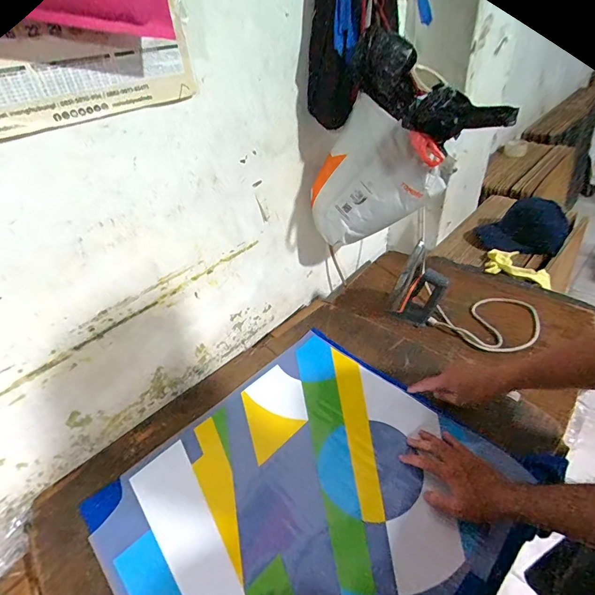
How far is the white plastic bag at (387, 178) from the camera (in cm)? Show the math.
Edge pixels: (312, 214), (409, 132)
Real size ≈ 26.7 cm
Size in the image = √((409 - 312)² + (214 - 132)²) = 127 px
Focal length ≈ 370 px
Depth = focal length × real size / size in the image = 370 × 26.7 / 127 = 77.8 cm
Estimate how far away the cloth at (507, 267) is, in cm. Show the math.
Edge pixels: (485, 258), (550, 276)
Real size ≈ 18.9 cm
Size in the image = √((550 - 485)² + (276 - 258)²) = 67 px
Depth = focal length × real size / size in the image = 370 × 18.9 / 67 = 104.4 cm
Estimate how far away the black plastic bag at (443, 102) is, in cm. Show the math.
Edge pixels: (364, 33), (512, 125)
Real size ≈ 29.7 cm
Size in the image = √((512 - 364)² + (125 - 33)²) = 174 px
Depth = focal length × real size / size in the image = 370 × 29.7 / 174 = 63.2 cm
